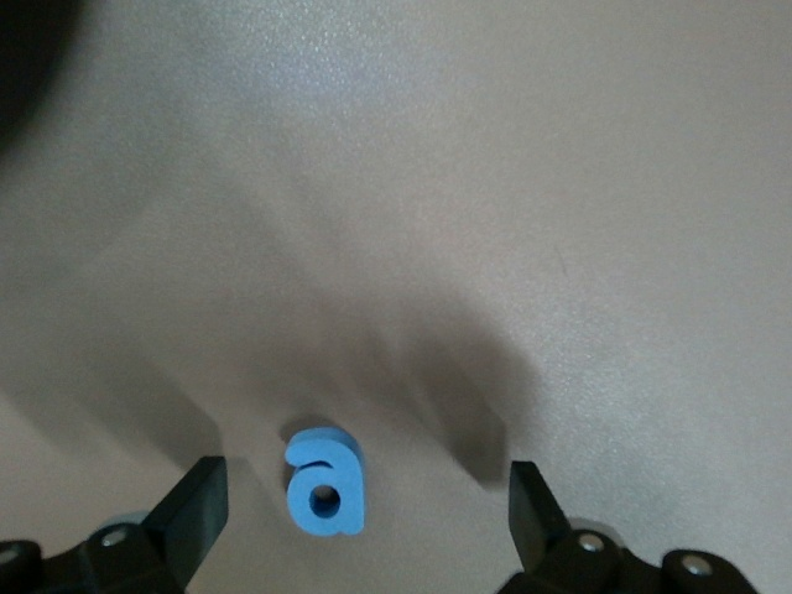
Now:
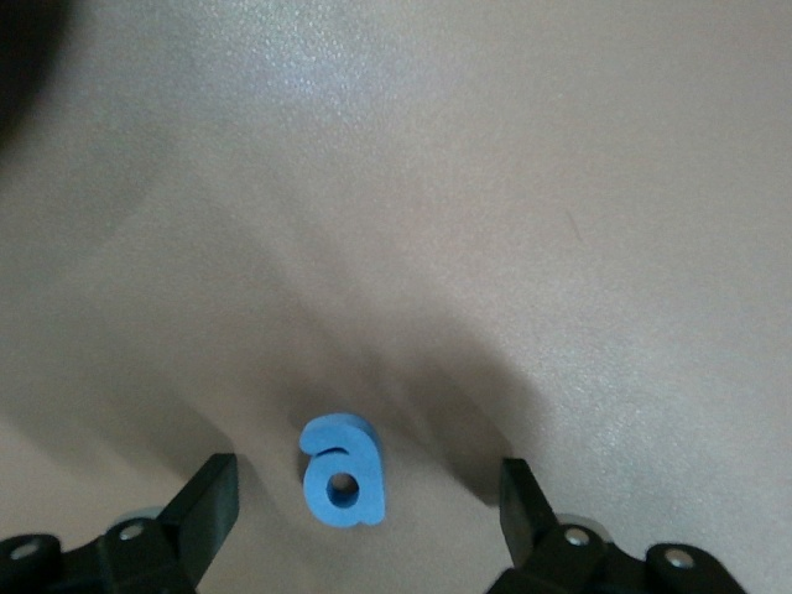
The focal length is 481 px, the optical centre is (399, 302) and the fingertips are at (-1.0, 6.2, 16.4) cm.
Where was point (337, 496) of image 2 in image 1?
[319, 506]
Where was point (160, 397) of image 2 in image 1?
[159, 387]
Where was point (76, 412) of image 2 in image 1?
[75, 398]
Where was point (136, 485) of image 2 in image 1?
[132, 472]
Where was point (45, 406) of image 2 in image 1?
[45, 392]
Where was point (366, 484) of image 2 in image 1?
[347, 497]
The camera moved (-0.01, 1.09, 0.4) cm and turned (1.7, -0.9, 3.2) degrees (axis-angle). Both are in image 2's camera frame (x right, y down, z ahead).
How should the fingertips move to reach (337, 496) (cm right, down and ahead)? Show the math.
Same point in image 1: (319, 506)
Lens distortion: small
Without the rotation = (319, 506) rotated by (-1.7, 0.9, -3.2) degrees = (338, 527)
Shift in y = 527 - 496 = 31 px
Pixels from centre = 527 - 302 = 225 px
Depth = (focal length * move down - pixels from centre * move ahead) / shift = (481 * 1.09 - 225 * 0.4) / 31 = (524.29 - 90) / 31 = 434.29 / 31 = 14.0 cm
Right of the camera = (x - centre x) * depth / focal length = (337 - 399) * 14.0 / 481 = -1.8 cm
Down from the camera = (y - centre y) * depth / focal length = (496 - 302) * 14.0 / 481 = 5.6 cm
From the fingertips = (right, down, depth) - fingertips = (-1.8, 5.6, 14.0) - (-1.0, 6.2, 16.4) = (-0.8, -0.6, -2.4) cm
Would the fingertips close on that exact spot? yes
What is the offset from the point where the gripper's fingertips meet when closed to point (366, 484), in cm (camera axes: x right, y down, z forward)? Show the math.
Same point in image 1: (347, 497)
Lens distortion: small
Without the rotation = (347, 497) rotated by (-1.7, 0.9, -3.2) degrees = (366, 516)
Shift in y = 516 - 484 = 32 px
Pixels from centre = 516 - 302 = 214 px
Depth = (focal length * move down - pixels from centre * move ahead) / shift = (481 * 1.09 - 214 * 0.4) / 32 = (524.29 - 85.6) / 32 = 438.69 / 32 = 13.7 cm
Right of the camera = (x - centre x) * depth / focal length = (366 - 399) * 13.7 / 481 = -0.9 cm
Down from the camera = (y - centre y) * depth / focal length = (484 - 302) * 13.7 / 481 = 5.2 cm
From the fingertips = (right, down, depth) - fingertips = (-0.9, 5.2, 13.7) - (-1.0, 6.2, 16.4) = (0.1, -1.0, -2.7) cm
Would the fingertips close on that exact spot? maybe
